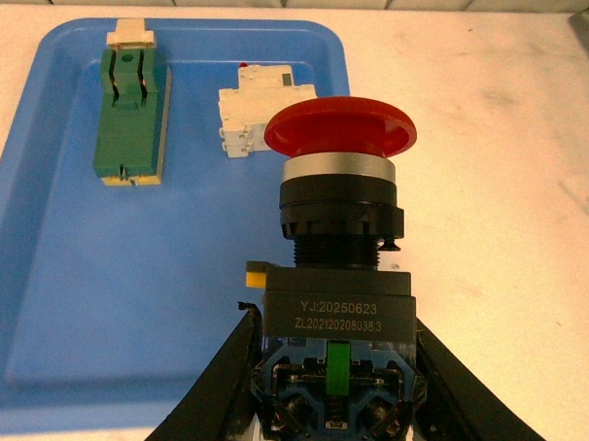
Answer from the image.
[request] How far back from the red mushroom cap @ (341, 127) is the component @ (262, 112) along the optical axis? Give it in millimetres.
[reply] 212
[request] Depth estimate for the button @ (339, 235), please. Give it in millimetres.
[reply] 82
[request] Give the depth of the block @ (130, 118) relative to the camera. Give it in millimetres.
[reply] 295
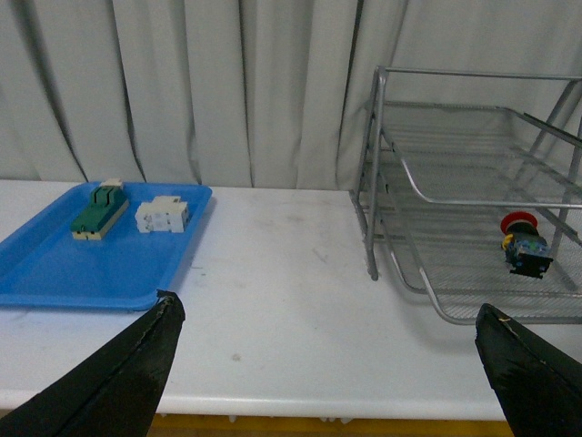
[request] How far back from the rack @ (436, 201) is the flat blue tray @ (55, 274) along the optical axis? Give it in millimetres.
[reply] 128
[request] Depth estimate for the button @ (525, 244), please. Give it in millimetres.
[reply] 456
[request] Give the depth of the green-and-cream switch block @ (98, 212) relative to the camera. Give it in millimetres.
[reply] 598
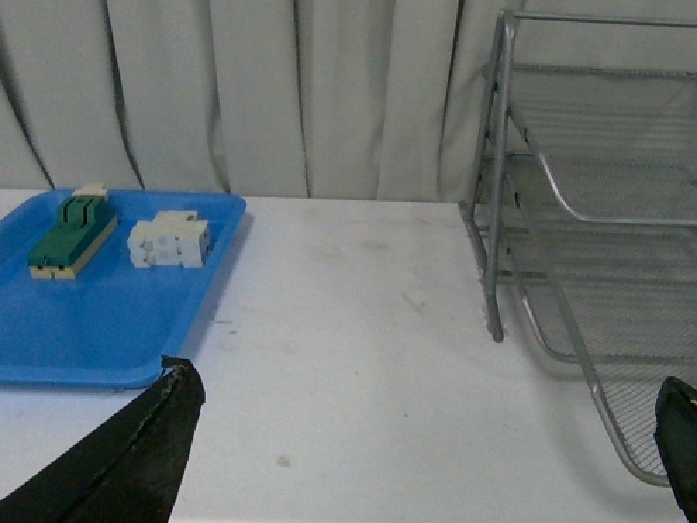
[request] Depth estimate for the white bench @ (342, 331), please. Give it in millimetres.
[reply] 522
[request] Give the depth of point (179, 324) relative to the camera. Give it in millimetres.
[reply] 477
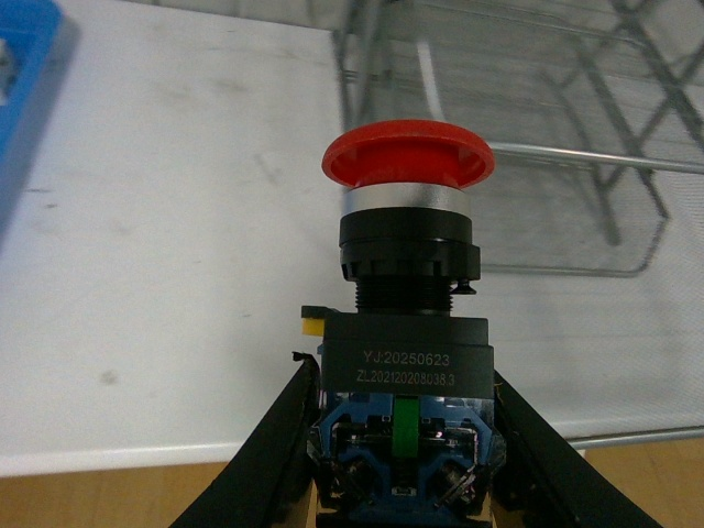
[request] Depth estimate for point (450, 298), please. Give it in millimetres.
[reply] 84
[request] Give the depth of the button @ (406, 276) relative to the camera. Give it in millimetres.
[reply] 79
